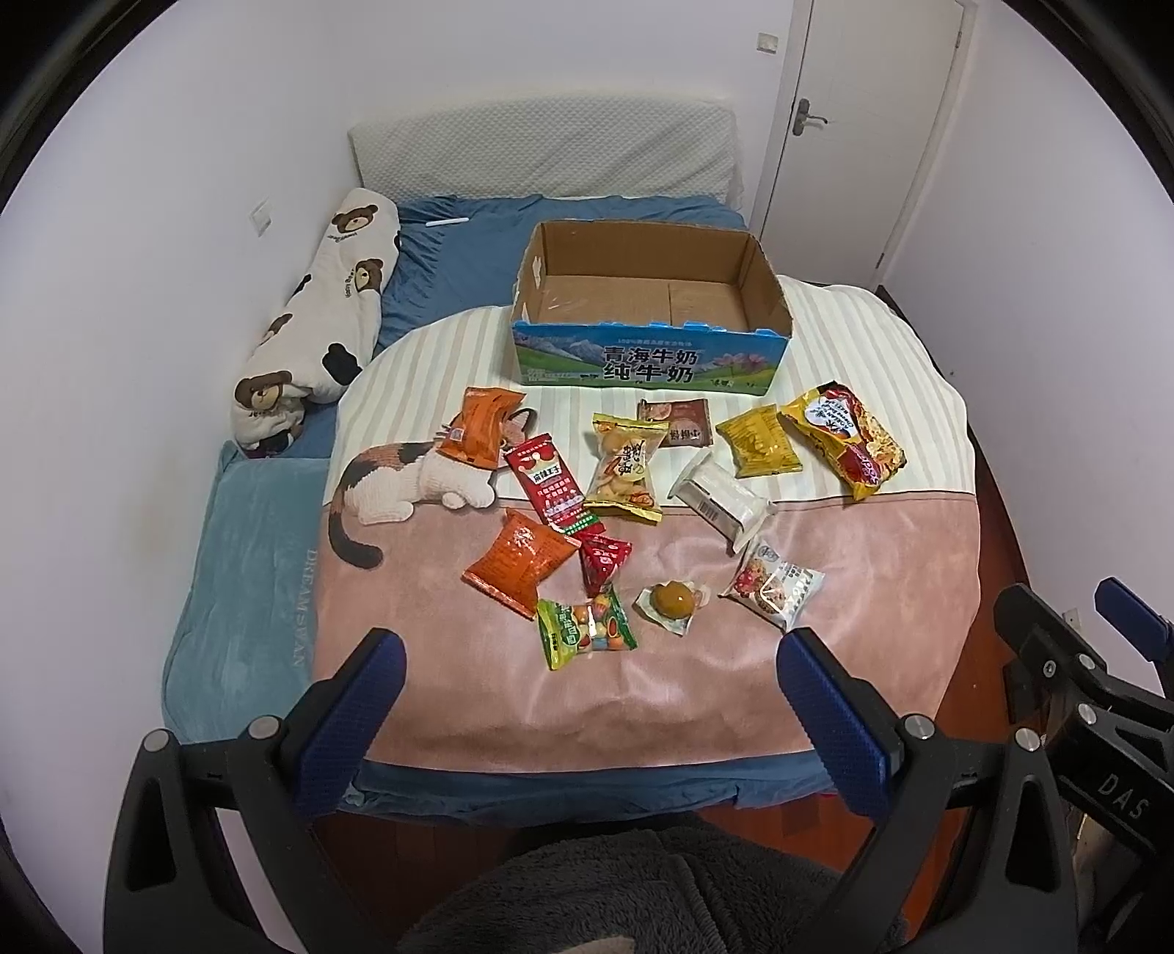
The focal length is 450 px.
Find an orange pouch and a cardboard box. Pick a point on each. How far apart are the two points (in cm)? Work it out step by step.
Orange pouch: pixel (527, 551), depth ≈ 45.6 cm
Cardboard box: pixel (654, 306), depth ≈ 63.9 cm
Offset across the image ≈ 38.4 cm
Depth offset = 63.9 - 45.6 = 18.3 cm
Total distance = sqrt(offset across the image^2 + depth offset^2) = sqrt(38.4^2 + 18.3^2) = 42.5 cm
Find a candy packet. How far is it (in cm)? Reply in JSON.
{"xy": [853, 442], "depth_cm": 48.8}
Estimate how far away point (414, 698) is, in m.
0.414
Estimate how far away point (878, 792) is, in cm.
6.2
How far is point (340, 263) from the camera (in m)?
1.102
